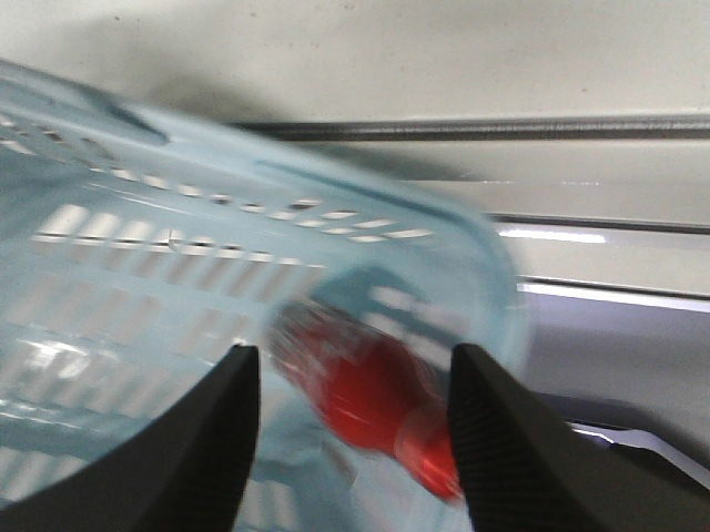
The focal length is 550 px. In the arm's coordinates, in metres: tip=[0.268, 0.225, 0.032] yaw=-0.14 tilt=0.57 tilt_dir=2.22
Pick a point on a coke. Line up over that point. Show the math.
Coke: pixel (371, 399)
Where the gripper would land: (467, 325)
Error right in the image ≈ -0.031 m
Error up in the image ≈ -0.028 m
Image right, in the arm's axes = (cos(yaw), sin(yaw)) = (cos(-0.14), sin(-0.14)) = (0.990, -0.140)
Image up, in the arm's axes = (-sin(yaw), cos(yaw)) = (0.140, 0.990)
Move = error right × image right + error up × image up = -0.031 × (0.990, -0.140) + (-0.028) × (0.140, 0.990) = (-0.035, -0.023) m
Target = tip + move = (0.268, 0.225) + (-0.035, -0.023) = (0.233, 0.202) m
Distance to move = √((-0.035)² + (-0.023)²) = 0.042 m
Lined up before the move (within 0.02 m)? 0.042 ≥ 0.02, so no
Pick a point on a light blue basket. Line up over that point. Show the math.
Light blue basket: pixel (133, 255)
Where the gripper would land: (467, 325)
Error right in the image ≈ -0.210 m
Error up in the image ≈ 0.027 m
Image right, in the arm's axes = (cos(yaw), sin(yaw)) = (cos(-0.14), sin(-0.14)) = (0.990, -0.140)
Image up, in the arm's axes = (-sin(yaw), cos(yaw)) = (0.140, 0.990)
Move = error right × image right + error up × image up = -0.210 × (0.990, -0.140) + 0.027 × (0.140, 0.990) = (-0.204, 0.056) m
Target = tip + move = (0.268, 0.225) + (-0.204, 0.056) = (0.064, 0.281) m
Distance to move = √((-0.204)² + 0.056²) = 0.212 m
Lined up before the move (within 0.02 m)? 0.212 ≥ 0.02, so no
